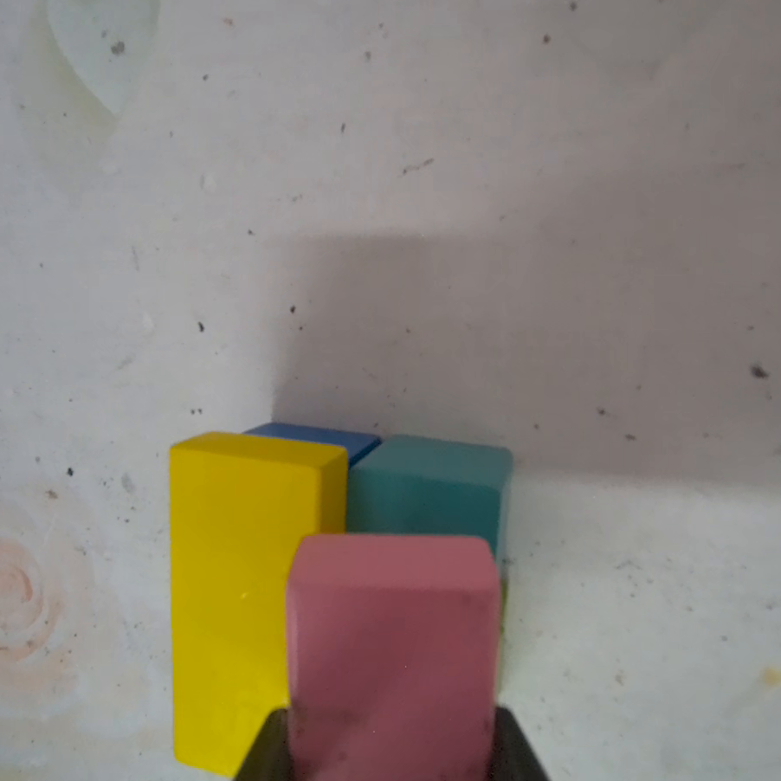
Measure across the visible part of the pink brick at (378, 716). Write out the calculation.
True size ≈ 2.7 cm
Endpoints: (291, 716), (493, 716)
Apparent size = 493 - 291 = 202 px
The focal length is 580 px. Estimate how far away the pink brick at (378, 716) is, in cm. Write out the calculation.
Depth = focal length × true size / apparent size = 580 × 2.7 / 202 = 7.8 cm
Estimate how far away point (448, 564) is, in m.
0.081
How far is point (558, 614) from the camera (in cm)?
13.6
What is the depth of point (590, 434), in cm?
12.8
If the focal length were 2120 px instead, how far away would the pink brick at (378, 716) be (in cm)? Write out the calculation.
Depth = focal length × true size / apparent size = 2120 × 2.7 / 202 = 28.3 cm
